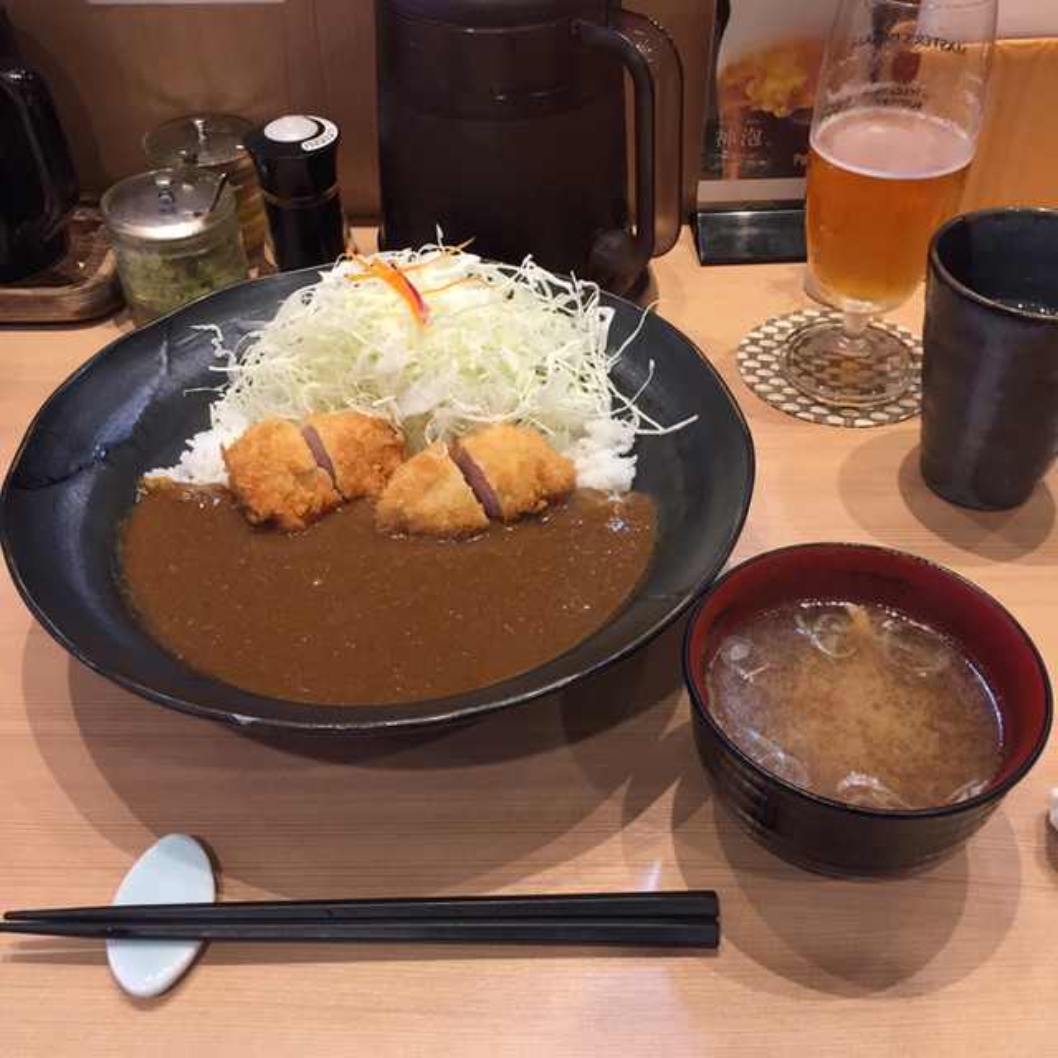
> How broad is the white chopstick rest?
3.2 cm
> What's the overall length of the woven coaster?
8.7 cm
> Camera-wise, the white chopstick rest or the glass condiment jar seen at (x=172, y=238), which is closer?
the white chopstick rest
